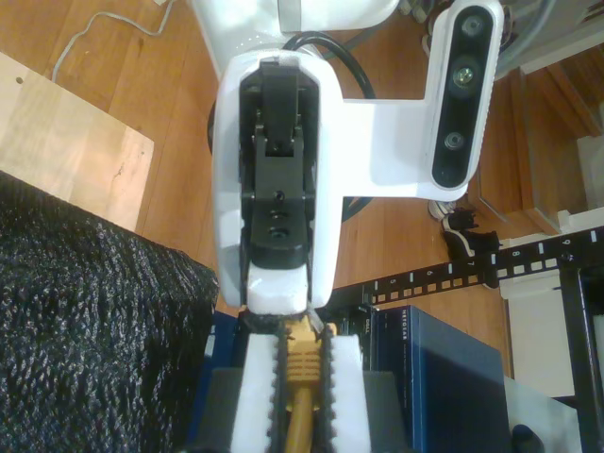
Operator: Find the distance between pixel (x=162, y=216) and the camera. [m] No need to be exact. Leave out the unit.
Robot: 1.67
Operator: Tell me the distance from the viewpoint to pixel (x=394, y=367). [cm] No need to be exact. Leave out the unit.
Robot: 57
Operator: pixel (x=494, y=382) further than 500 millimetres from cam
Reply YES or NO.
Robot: YES
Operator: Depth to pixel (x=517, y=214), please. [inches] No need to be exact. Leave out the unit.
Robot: 120
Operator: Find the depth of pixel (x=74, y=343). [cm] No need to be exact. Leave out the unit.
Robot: 54
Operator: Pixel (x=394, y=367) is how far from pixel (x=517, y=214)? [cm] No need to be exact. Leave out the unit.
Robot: 269
